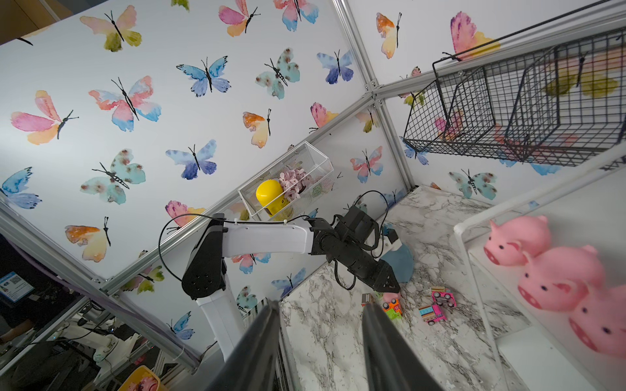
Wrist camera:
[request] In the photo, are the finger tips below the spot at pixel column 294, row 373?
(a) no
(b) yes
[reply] (a)
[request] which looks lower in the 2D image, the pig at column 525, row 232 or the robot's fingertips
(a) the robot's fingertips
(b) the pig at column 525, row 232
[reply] (a)
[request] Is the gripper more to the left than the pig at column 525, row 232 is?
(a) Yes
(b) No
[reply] (a)
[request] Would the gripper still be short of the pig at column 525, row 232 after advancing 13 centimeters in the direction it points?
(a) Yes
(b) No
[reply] (b)
